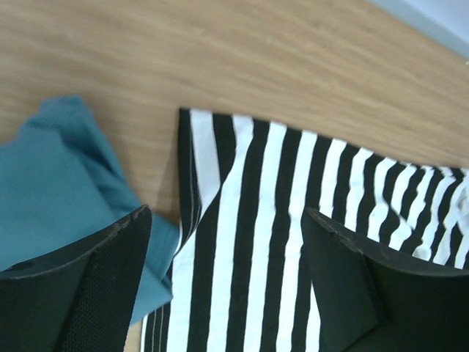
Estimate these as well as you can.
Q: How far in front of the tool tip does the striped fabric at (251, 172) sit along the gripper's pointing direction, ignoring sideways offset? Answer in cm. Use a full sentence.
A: Looking down the gripper's axis, the fingertips are behind the striped fabric at (251, 172) by 9.6 centimetres.
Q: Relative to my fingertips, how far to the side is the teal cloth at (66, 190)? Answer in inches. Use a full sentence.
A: I need to move sideways to line up with the teal cloth at (66, 190), and the move is 4.1 inches to the left.
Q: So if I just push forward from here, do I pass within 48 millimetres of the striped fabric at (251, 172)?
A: No
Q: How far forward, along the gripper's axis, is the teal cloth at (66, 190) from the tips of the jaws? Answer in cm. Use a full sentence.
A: In the pointing direction, the distance still to close between the jaws and the teal cloth at (66, 190) is 3.0 centimetres.
